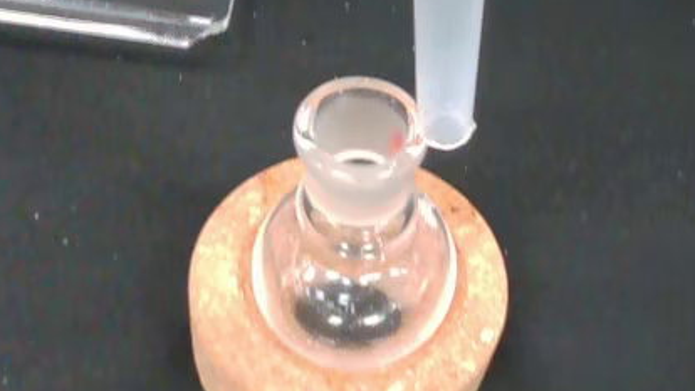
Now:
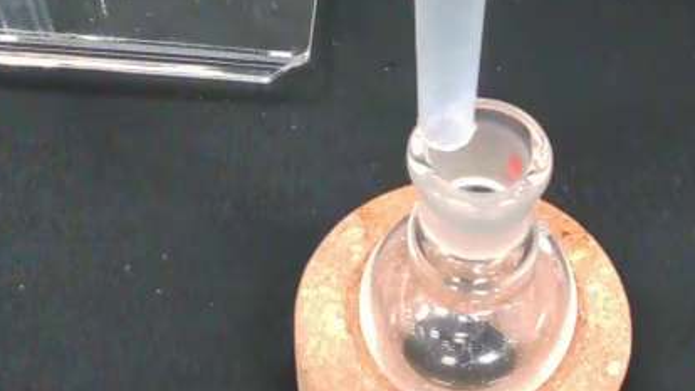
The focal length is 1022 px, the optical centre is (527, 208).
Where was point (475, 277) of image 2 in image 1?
[363, 243]
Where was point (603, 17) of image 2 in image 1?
[518, 7]
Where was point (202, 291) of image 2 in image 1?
[106, 243]
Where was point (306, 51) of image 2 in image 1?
[225, 18]
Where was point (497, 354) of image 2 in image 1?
[381, 317]
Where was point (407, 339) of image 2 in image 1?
[297, 300]
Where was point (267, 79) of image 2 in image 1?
[186, 44]
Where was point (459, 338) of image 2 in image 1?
[342, 299]
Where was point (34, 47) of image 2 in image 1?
out of view
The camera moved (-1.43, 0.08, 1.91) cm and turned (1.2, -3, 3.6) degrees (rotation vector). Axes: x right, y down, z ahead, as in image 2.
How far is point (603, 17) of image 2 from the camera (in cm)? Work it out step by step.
In image 1: (518, 7)
Lens distortion: small
Corrected for the turn = (518, 7) rotated by (-1.2, 3, -3.6) degrees = (560, 28)
Disparity in x = 560 - 603 = -43 px
Pixels from centre = 560 - 527 = 33 px
Depth = (focal length × move right - pixels from centre × move ahead) / disparity = (1022 × (-1.43) - 33 × 1.91) / (-43) = (-1461.46 - 63.03) / (-43) = -1524.49 / (-43) = 35.5 cm
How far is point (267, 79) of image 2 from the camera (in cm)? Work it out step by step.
In image 1: (186, 44)
Lens distortion: small
Corrected for the turn = (186, 44) rotated by (-1.2, 3, -3.6) degrees = (237, 88)
Disparity in x = 237 - 267 = -30 px
Pixels from centre = 237 - 527 = -290 px
Depth = (focal length × move right - pixels from centre × move ahead) / disparity = (1022 × (-1.43) - (-290) × 1.91) / (-30) = (-1461.46 - (-553.9)) / (-30) = -907.56 / (-30) = 30.3 cm
